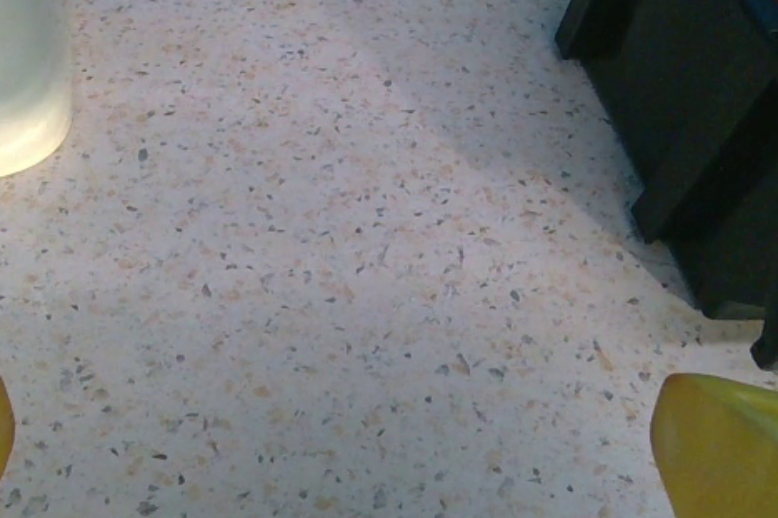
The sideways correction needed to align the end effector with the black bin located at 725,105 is 4.0 in to the right.
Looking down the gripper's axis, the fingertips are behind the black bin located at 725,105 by 3.6 in.
